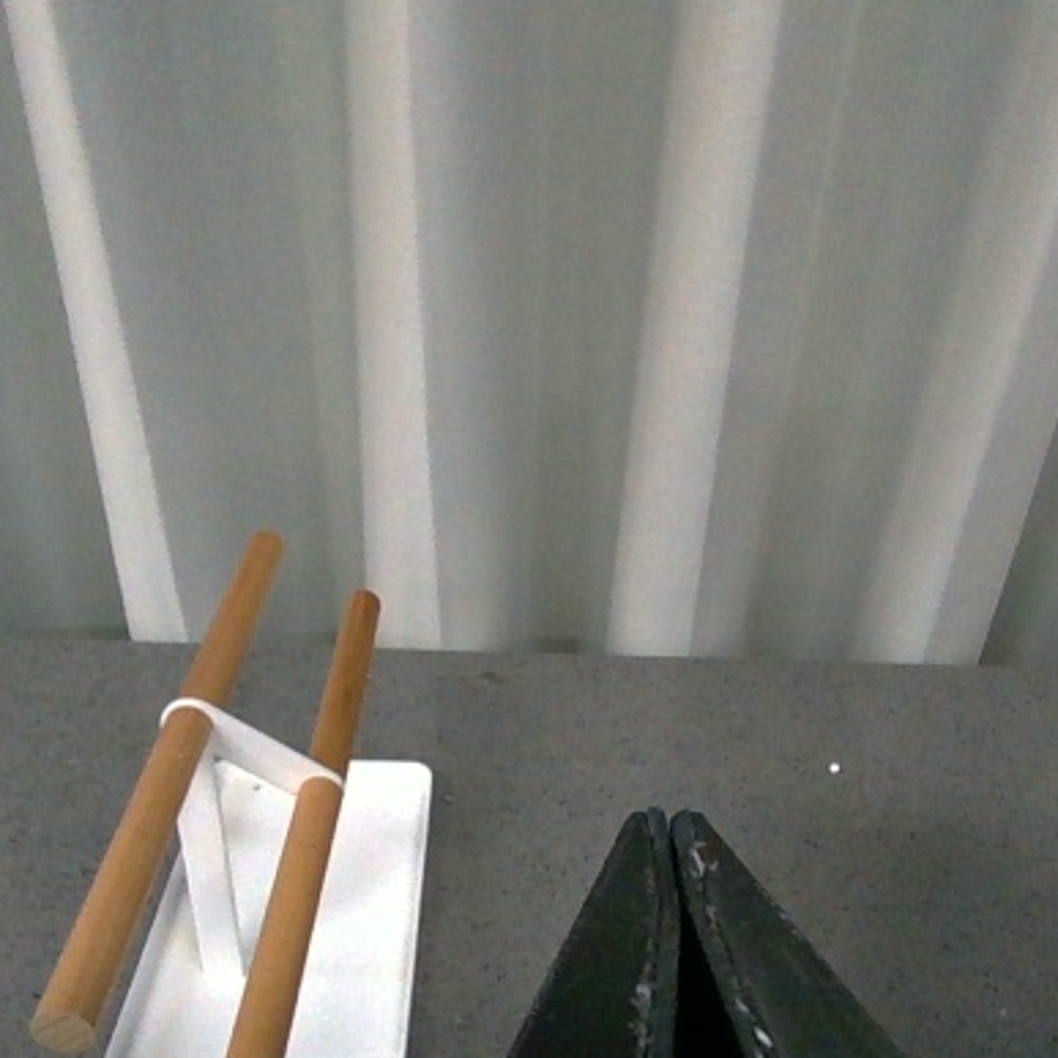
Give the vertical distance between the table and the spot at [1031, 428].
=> 15.9 cm
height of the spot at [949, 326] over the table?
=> 20.8 cm
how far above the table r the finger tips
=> 28.6 cm
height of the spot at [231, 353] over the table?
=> 17.2 cm
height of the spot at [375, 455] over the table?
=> 12.1 cm
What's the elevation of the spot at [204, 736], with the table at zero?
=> 13.7 cm
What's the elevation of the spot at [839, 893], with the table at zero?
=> 0.0 cm
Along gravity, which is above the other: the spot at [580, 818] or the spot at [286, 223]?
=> the spot at [286, 223]
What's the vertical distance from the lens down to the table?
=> 35.6 cm
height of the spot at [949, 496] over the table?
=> 11.7 cm
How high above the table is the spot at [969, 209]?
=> 26.6 cm
